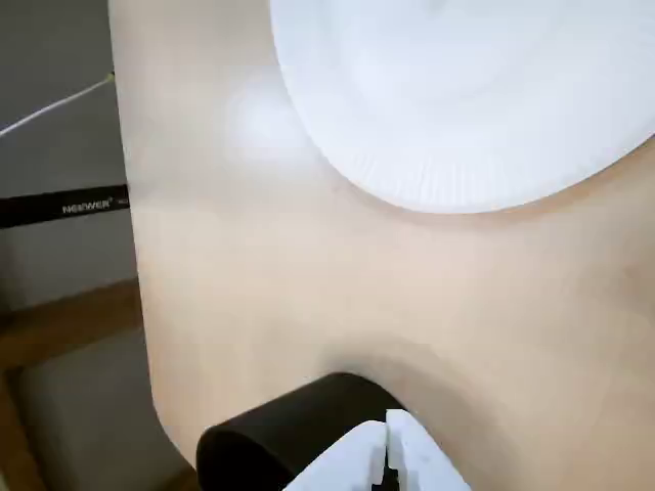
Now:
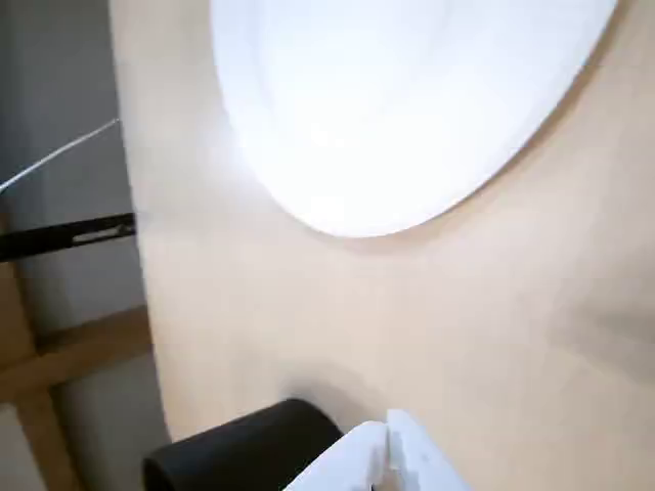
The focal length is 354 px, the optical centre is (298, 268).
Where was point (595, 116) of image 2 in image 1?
out of view
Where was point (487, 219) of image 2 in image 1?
[595, 205]
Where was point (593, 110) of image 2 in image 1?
out of view
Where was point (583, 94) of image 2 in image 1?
out of view
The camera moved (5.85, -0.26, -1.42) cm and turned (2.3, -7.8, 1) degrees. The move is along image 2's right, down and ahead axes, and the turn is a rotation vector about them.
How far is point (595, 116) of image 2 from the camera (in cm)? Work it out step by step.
Same point in image 1: out of view, so can't triangulate
Estimated depth ~ 10.5 cm
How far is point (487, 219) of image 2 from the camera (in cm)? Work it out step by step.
Same point in image 1: (595, 205)
Lens distortion: small
With the camera's turn undone = (595, 205) rotated by (-2.3, 7.8, -1) degrees = (684, 206)
Parallax in x = 684 - 487 = 197 px
Pixels from centre = 684 - 298 = 386 px
Depth = (focal length * move right - pixels from centre * move ahead) / parallax = (354 * 5.85 - 386 * (-1.42)) / 197 = (2070.9 - (-548.12)) / 197 = 2619.02 / 197 = 13.3 cm
